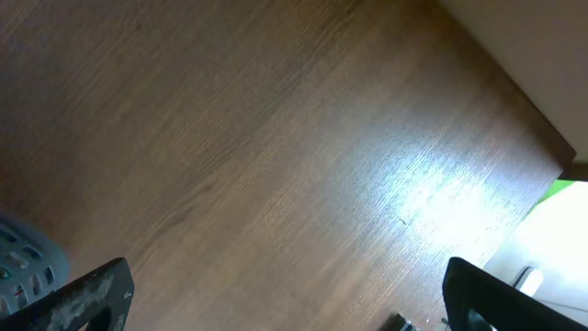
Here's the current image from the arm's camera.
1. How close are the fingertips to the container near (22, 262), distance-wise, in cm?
31.9 centimetres.
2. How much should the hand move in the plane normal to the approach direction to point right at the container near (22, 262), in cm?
Left by 25.5 centimetres, then down by 12.9 centimetres.
